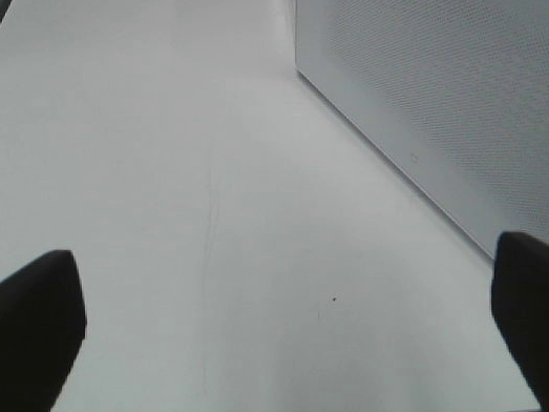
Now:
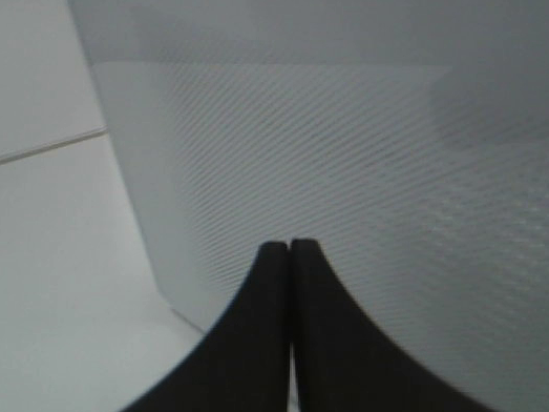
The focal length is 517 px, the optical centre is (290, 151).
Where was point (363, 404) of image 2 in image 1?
on the gripper
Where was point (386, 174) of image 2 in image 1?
out of view
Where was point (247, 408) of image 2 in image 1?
on the gripper
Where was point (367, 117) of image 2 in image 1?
out of view
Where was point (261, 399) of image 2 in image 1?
on the gripper
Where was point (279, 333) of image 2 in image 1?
on the gripper
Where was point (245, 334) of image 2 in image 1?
on the gripper
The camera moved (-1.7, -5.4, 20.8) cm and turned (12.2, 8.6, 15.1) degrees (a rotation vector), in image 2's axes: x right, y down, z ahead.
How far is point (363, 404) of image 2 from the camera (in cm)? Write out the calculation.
Match in image 1: it moves with the camera, so can't triangulate
Estimated depth ~ 6.1 cm
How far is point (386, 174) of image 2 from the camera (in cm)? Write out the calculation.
Match in image 1: out of view, so can't triangulate
Estimated depth ~ 15.6 cm
